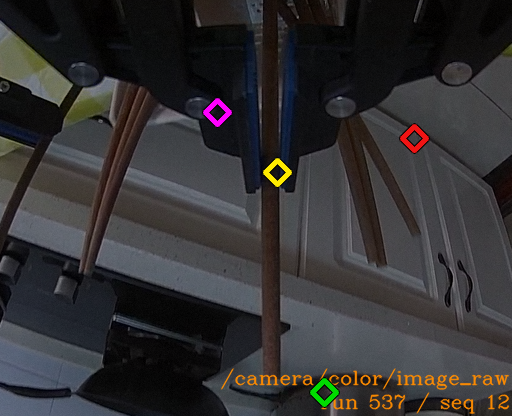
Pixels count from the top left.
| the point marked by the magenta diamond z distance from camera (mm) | 88 |
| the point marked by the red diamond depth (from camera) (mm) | 1045 |
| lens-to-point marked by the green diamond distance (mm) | 722 |
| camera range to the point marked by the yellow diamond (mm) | 120 |
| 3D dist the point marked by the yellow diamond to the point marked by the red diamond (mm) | 1055 |
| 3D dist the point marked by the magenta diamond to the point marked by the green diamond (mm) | 772 |
